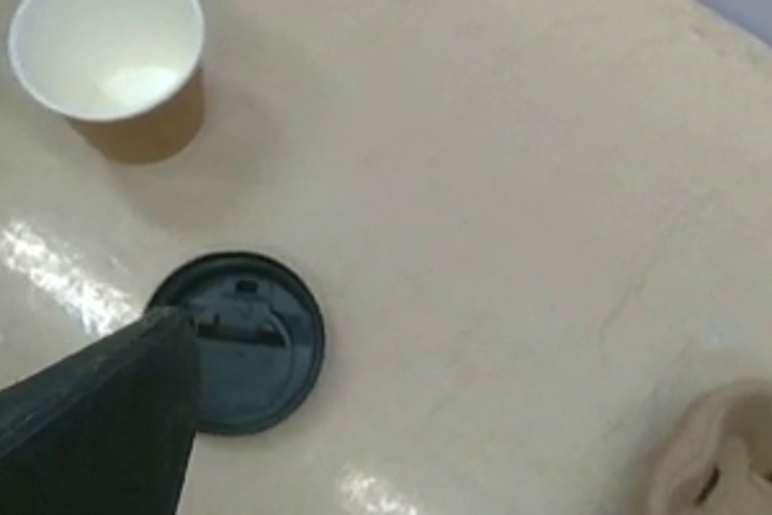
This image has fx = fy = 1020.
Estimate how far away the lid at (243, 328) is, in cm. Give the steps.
Actual size ≈ 9.0 cm
Edge pixels: (214, 257), (281, 421)
Size in pixels = √((281 - 214)² + (421 - 257)²) = 177 px
Depth = focal length × actual size / size in pixels = 1020 × 9.0 / 177 = 51.9 cm
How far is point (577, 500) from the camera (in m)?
0.510
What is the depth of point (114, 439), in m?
0.115
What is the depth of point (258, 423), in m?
0.494
